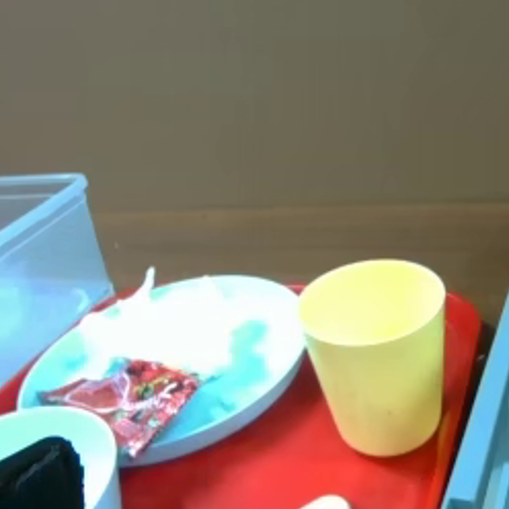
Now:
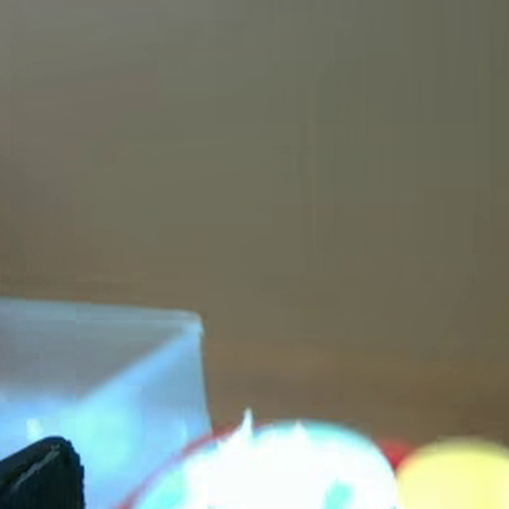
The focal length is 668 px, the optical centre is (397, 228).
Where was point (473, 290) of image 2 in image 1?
[382, 123]
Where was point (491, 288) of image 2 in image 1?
[401, 119]
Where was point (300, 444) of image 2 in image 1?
[206, 292]
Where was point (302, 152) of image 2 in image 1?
out of view
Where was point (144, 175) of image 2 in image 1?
[4, 32]
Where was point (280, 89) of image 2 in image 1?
out of view
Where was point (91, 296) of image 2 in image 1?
out of view
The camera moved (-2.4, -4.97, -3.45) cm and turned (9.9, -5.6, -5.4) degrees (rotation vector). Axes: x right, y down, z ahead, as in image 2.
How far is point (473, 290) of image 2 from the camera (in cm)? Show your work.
Same point in image 1: (382, 123)
Lens distortion: small
Corrected for the turn = (382, 123) rotated by (-9.9, 5.6, 5.4) degrees = (452, 241)
Parallax in y = 241 − 290 = -49 px
Pixels from centre = 241 − 228 = 13 px
Depth = (focal length × move down − pixels from centre × move ahead) / parallax = (668 × (-4.97) − 13 × (-3.45)) / (-49) = (-3319.96 − (-44.85)) / (-49) = -3275.11 / (-49) = 66.8 cm
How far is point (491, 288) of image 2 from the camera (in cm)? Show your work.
Same point in image 1: (401, 119)
Lens distortion: small
Corrected for the turn = (401, 119) rotated by (-9.9, 5.6, 5.4) degrees = (471, 239)
Parallax in y = 239 − 288 = -49 px
Pixels from centre = 239 − 228 = 11 px
Depth = (focal length × move down − pixels from centre × move ahead) / parallax = (668 × (-4.97) − 11 × (-3.45)) / (-49) = (-3319.96 − (-37.95)) / (-49) = -3282.01 / (-49) = 67.0 cm
